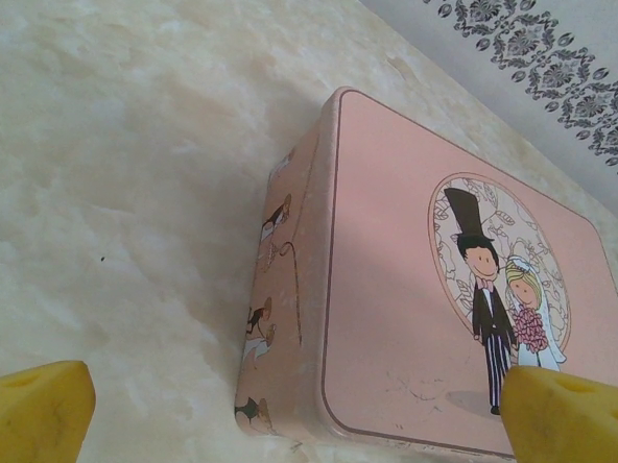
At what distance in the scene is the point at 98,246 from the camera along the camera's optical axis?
0.679ft

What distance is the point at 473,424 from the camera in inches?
6.94

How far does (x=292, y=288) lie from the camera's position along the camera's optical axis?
0.191 m

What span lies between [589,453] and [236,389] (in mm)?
174

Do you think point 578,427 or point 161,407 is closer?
point 578,427

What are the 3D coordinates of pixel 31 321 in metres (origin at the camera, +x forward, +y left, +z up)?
(0.178, 0.125, -0.041)

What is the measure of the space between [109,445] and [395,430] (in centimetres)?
12.4

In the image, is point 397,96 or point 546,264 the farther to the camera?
point 397,96

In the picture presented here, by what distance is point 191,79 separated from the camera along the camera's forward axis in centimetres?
28.4

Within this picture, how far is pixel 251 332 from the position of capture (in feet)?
0.728

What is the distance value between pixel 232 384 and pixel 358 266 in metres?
0.097

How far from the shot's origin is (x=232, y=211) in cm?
25.8

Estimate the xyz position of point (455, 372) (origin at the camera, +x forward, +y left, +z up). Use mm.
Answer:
(184, -65, -63)

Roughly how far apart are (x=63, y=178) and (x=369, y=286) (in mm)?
168

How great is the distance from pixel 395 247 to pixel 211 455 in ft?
0.439

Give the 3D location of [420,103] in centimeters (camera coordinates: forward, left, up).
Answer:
(43.2, -11.6, 13.3)

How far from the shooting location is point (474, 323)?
203mm

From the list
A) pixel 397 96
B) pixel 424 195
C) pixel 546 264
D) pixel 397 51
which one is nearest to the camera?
pixel 424 195

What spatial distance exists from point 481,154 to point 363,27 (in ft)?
0.612

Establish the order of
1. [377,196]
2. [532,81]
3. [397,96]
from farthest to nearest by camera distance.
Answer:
[532,81] → [397,96] → [377,196]

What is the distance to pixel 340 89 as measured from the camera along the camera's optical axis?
0.226 metres

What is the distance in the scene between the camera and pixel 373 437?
149mm

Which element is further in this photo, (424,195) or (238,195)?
(238,195)
